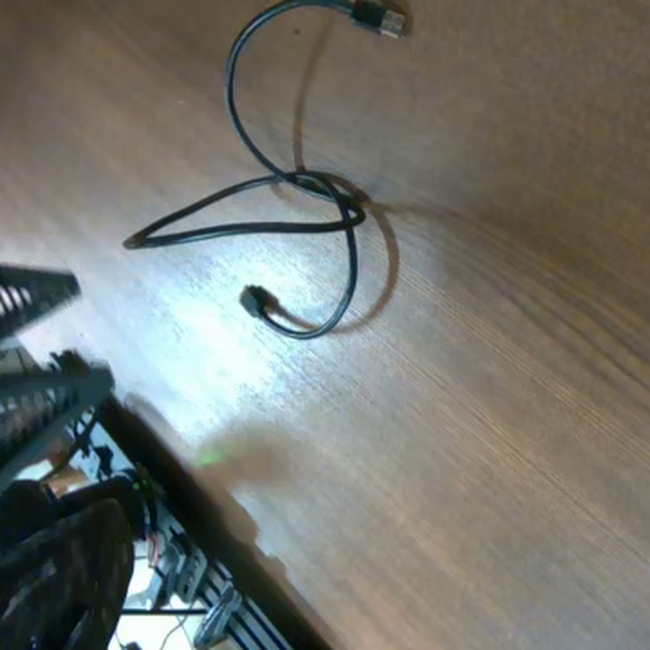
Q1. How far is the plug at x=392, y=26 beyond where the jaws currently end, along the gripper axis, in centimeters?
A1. 33.1

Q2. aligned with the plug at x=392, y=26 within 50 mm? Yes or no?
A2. No

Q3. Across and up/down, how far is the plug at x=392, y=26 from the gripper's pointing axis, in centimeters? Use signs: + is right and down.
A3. [-0.7, -8.9]

